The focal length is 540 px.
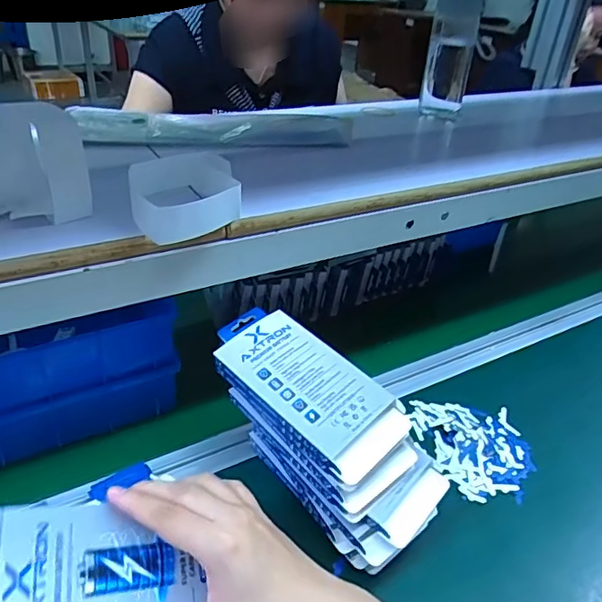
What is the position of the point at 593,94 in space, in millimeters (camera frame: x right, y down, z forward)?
(631, -445, 1159)

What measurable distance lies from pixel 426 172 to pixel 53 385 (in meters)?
0.562

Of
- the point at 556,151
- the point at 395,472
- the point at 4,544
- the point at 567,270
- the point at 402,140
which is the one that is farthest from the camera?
the point at 567,270

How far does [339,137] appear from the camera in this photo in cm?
60.1

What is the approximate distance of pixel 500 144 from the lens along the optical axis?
104.9 centimetres

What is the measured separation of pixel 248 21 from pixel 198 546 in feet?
3.139

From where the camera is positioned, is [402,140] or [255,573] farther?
[402,140]

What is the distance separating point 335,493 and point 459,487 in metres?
0.164

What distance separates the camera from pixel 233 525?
0.336m

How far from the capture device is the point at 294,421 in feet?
1.354

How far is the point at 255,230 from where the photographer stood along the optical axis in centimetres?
43.4

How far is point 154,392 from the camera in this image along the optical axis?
54.0cm

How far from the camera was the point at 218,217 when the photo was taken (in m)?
0.412

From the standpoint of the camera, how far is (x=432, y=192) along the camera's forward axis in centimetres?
52.5

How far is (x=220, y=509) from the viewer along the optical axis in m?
0.344

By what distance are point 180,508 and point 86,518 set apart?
0.188ft

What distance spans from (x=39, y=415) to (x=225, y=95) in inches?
29.00

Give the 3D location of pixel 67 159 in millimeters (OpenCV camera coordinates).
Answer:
(-172, -104, 392)

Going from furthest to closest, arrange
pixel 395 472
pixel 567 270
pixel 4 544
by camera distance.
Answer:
pixel 567 270, pixel 395 472, pixel 4 544

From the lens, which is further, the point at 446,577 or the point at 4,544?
the point at 446,577

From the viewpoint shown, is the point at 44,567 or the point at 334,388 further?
the point at 334,388

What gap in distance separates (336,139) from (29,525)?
471 millimetres

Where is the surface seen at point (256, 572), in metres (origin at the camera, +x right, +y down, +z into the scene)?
(-0.026, 0.159, 0.319)
